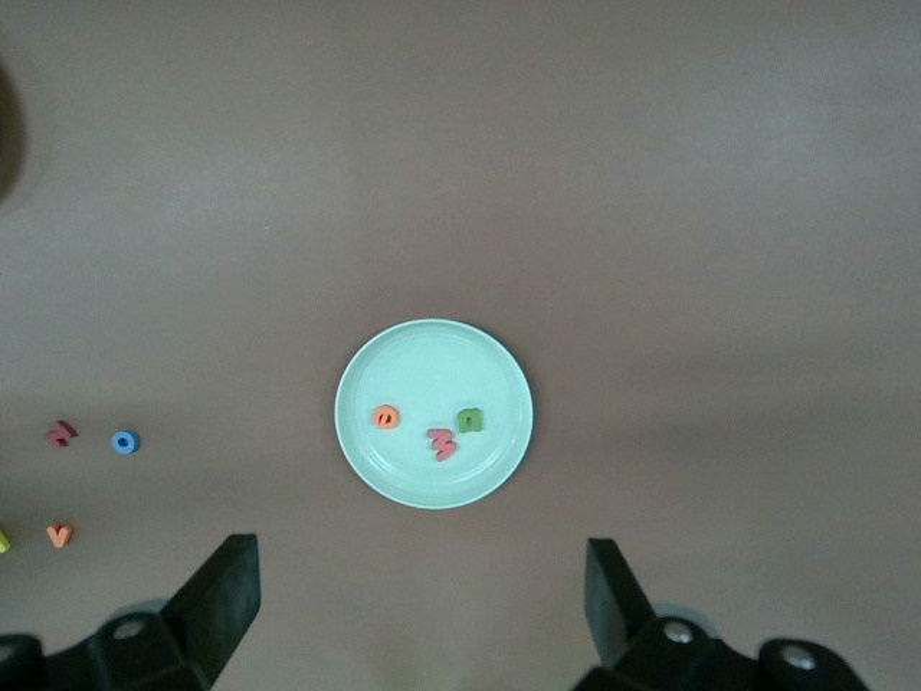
Depth reading at the round pale mint-green plate at <429, 367>?
about 569 mm

Is the gripper pointing at the round pale mint-green plate at <429, 367> tightly enough, meaning within 10 mm? (yes/no)
no

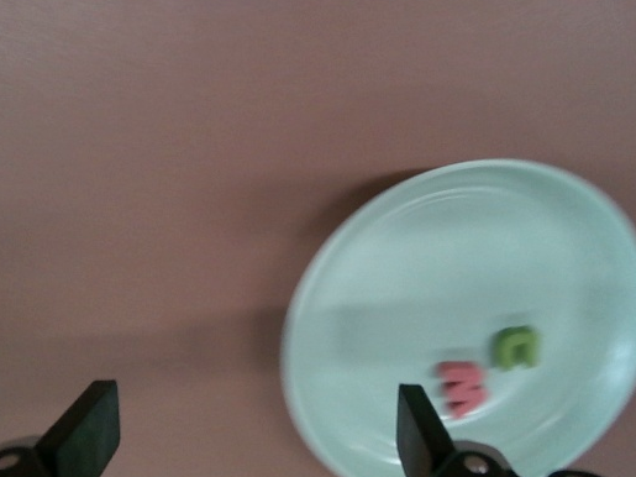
Depth reading at the round pale mint-green plate at <472, 250>?
about 256 mm

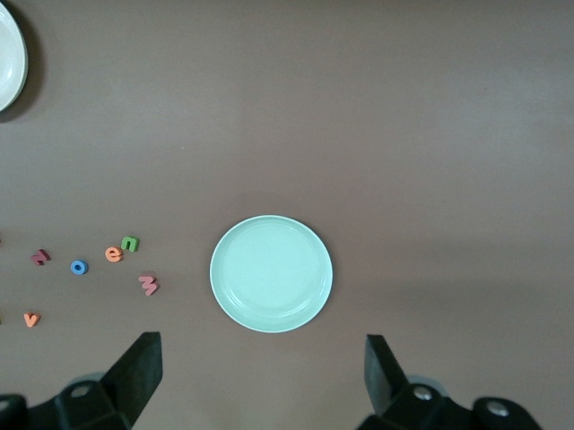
Depth reading at the round pale mint-green plate at <272, 268>?
about 579 mm

